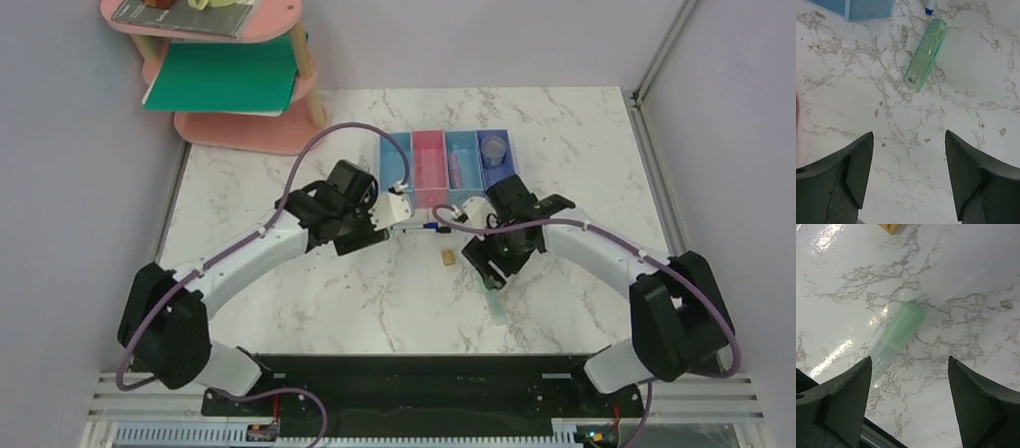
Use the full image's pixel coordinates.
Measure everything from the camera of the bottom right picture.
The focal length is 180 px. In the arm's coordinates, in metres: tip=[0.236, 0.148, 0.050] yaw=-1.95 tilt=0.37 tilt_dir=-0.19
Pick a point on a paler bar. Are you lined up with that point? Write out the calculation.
Paler bar: at (899, 333)
Going straight down, the gripper lands at: (912, 337)
Gap right in the picture ≈ -0.011 m
Gap up in the picture ≈ 0.013 m
Picture right, in the arm's axes = (cos(yaw), sin(yaw)) = (cos(-1.95), sin(-1.95)) = (-0.370, -0.929)
Picture up, in the arm's axes = (-sin(yaw), cos(yaw)) = (0.929, -0.370)
Move = gap right × picture right + gap up × picture up = -0.011 × (-0.370, -0.929) + 0.013 × (0.929, -0.370) = (0.016, 0.005) m
Target = tip + move = (0.236, 0.148) + (0.016, 0.005) = (0.252, 0.153) m
Distance to move = √(0.016² + 0.005²) = 0.017 m
Lined up (within 0.02 m)? 0.017 < 0.02, so yes
